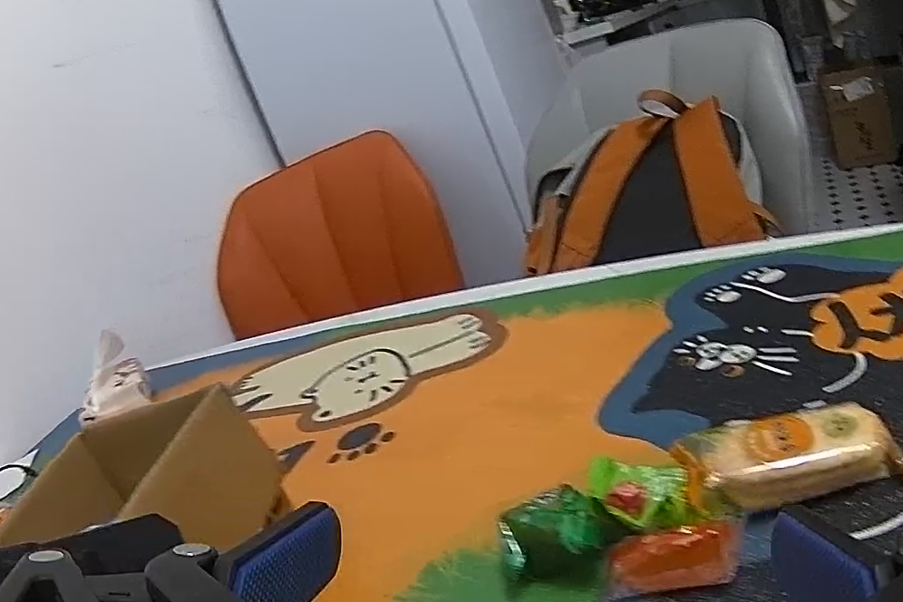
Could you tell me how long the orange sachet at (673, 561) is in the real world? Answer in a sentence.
I'd put the orange sachet at (673, 561) at 5.4cm.
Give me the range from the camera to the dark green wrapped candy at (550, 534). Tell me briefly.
Roughly 28.1cm.
